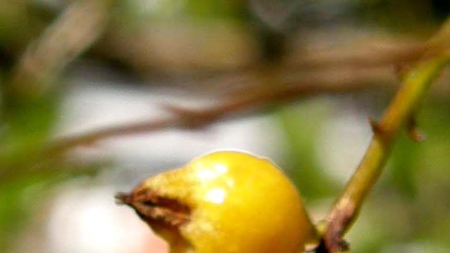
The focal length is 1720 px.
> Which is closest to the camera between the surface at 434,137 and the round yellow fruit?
the round yellow fruit
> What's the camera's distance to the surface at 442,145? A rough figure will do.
10 inches
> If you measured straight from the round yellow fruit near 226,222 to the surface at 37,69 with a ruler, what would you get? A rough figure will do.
5 inches
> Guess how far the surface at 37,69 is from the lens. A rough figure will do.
9 inches
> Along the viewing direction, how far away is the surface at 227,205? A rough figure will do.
4 inches
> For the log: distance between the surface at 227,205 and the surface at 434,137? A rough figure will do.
6 inches
